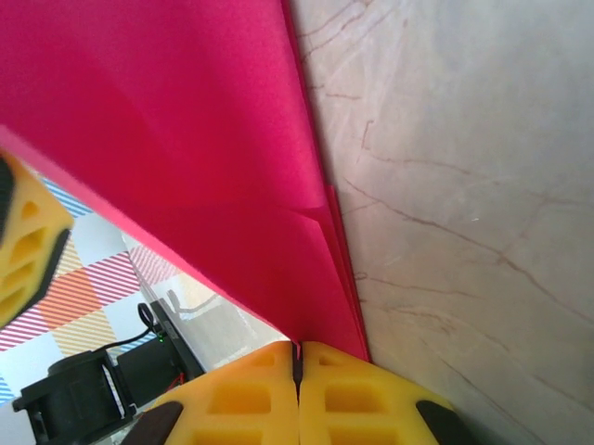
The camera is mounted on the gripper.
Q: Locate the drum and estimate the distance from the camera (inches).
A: no drum visible
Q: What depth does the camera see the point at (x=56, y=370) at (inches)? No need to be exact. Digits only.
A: 14
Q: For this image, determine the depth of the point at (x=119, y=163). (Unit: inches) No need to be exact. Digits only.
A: 3
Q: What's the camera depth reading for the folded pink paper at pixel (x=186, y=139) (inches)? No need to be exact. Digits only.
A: 3
